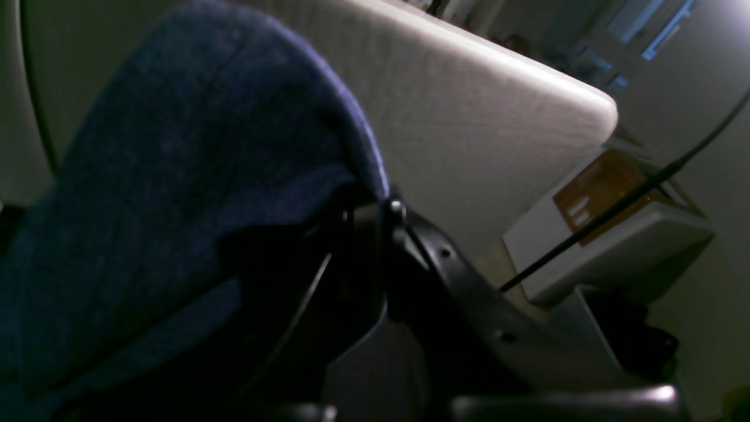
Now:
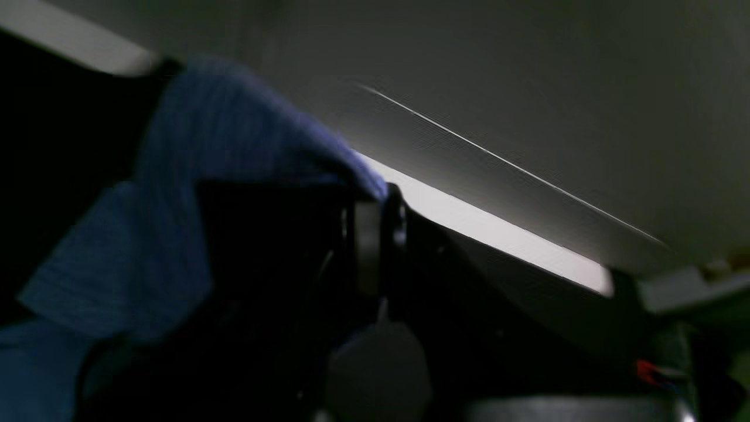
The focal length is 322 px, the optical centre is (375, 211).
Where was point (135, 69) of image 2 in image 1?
out of view
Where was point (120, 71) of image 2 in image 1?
out of view
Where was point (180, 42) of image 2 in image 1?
out of view
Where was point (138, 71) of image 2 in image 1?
out of view
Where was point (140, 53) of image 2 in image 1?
out of view
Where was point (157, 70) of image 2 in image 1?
out of view
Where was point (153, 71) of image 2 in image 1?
out of view
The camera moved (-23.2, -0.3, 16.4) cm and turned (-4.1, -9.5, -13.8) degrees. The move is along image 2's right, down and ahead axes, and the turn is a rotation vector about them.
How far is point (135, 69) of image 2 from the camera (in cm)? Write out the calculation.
Match in image 1: out of view, so can't triangulate
Estimated depth ~ 36.1 cm
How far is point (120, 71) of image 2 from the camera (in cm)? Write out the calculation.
Match in image 1: out of view, so can't triangulate
Estimated depth ~ 35.4 cm
